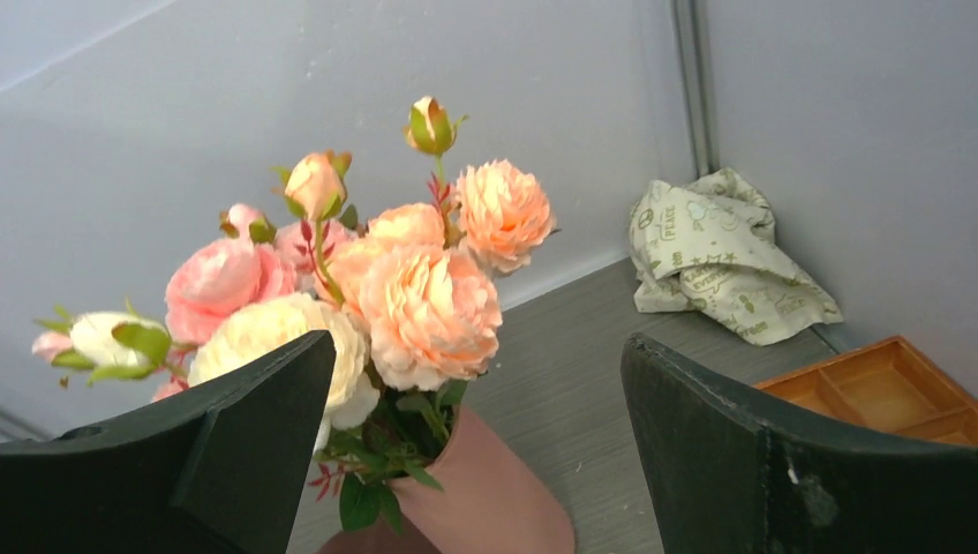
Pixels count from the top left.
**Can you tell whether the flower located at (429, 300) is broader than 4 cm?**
Yes.

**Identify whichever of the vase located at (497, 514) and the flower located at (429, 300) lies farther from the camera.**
The vase.

